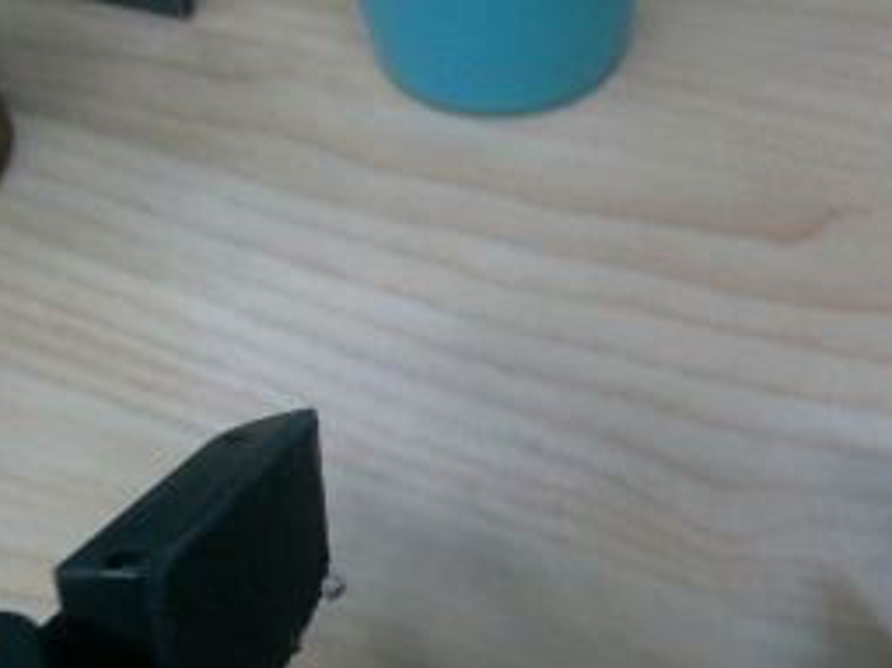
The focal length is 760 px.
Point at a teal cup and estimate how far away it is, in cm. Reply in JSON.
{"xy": [494, 43], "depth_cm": 14.7}
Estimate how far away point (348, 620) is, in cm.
11.0
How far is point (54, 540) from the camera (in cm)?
11.7
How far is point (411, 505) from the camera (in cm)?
11.8
